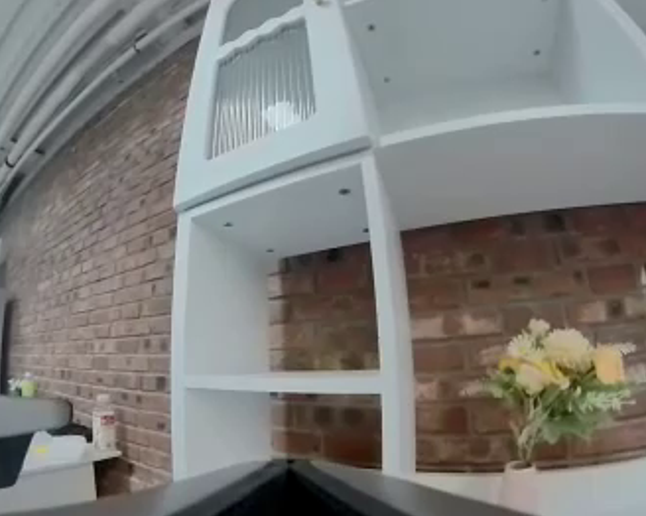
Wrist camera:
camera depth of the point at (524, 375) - 30.9 cm.
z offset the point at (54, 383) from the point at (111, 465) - 24.4 cm.
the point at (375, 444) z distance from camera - 49.7 cm.
